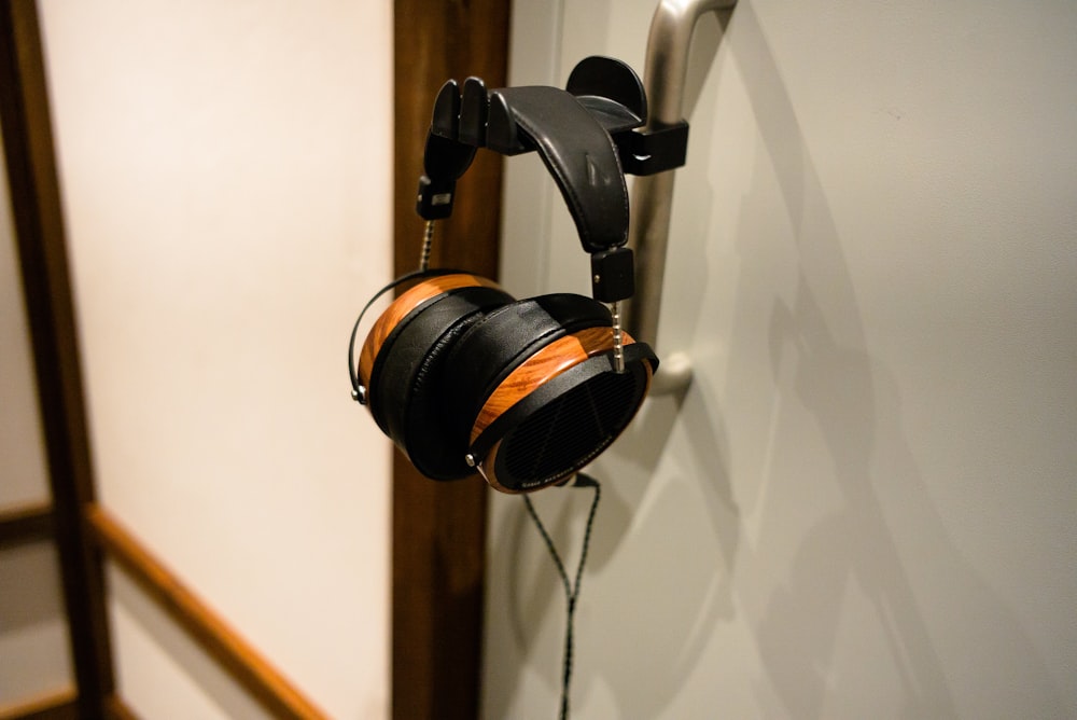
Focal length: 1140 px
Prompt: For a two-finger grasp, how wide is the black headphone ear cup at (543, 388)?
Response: 0.099 metres

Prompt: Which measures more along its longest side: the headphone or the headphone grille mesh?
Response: the headphone

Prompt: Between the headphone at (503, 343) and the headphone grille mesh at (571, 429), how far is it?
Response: 0.059 metres

